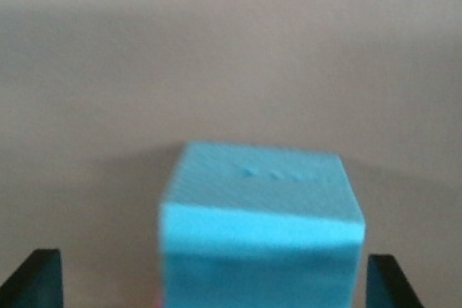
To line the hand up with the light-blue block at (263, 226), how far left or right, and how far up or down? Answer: Slide 1.5 cm right and 2.2 cm up.
